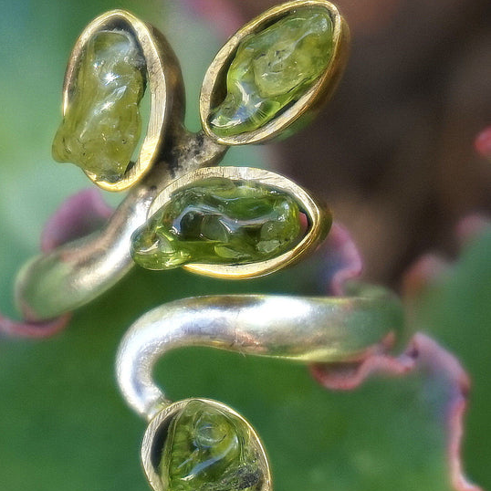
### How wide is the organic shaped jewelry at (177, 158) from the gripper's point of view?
0.017 m.

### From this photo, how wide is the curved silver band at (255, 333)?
0.004 m.

